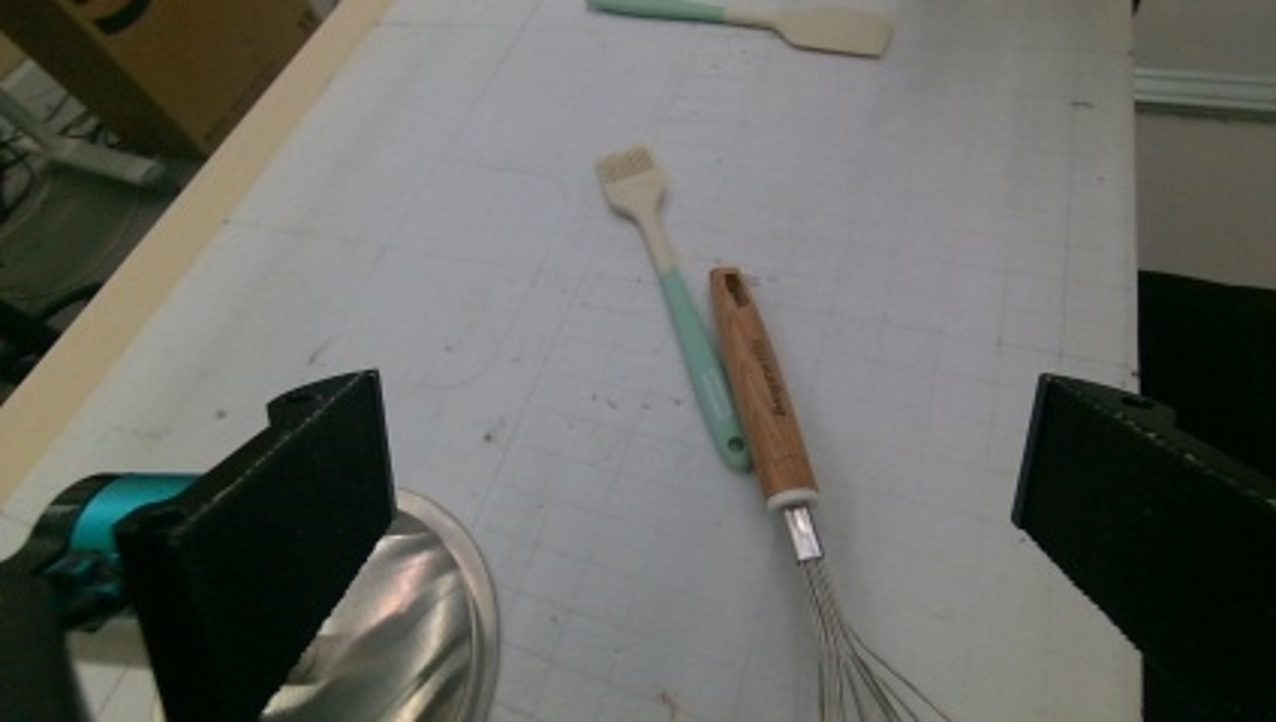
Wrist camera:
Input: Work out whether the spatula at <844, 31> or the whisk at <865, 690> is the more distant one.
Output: spatula
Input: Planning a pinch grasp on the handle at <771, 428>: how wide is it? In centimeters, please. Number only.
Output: 2.0
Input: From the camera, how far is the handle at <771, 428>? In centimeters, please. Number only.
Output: 25.5
